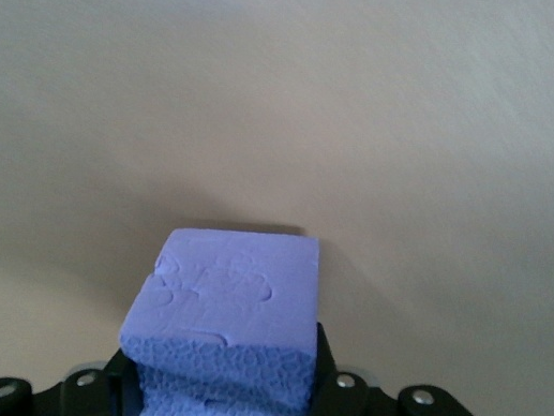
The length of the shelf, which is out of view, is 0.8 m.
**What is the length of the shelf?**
The length of the shelf is 0.8 m.

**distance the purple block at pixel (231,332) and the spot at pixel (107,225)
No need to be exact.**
9 cm

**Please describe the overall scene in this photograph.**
A bluish-purple block with a rough, textured front face is positioned between the black jaws of a gripper at the bottom of the view. Behind it is a plain, pale beige-grey surface with soft shadows. Round metallic fasteners are visible on the black parts on both sides.

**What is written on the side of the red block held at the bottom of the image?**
The block is not red but bluish-purple, and no legible writing can be seen on it.

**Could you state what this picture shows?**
The picture shows a bluish-purple block between black gripper jaws, set against a plain, pale surface.

